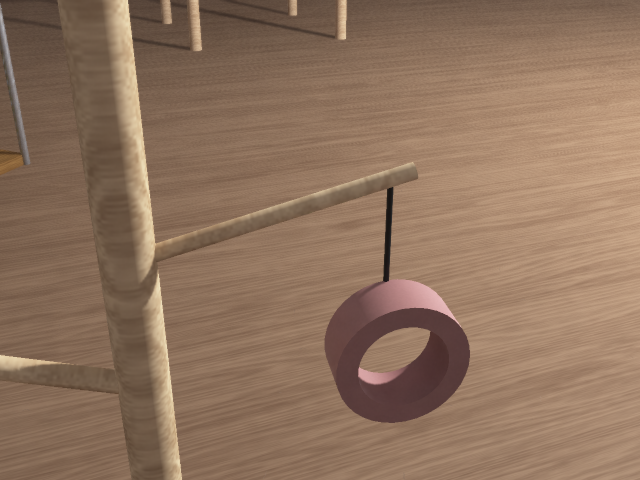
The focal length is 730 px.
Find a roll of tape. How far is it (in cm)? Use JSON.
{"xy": [406, 383], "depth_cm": 26.3}
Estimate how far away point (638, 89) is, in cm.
145.0
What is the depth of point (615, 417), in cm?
57.5
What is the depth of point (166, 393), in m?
0.251
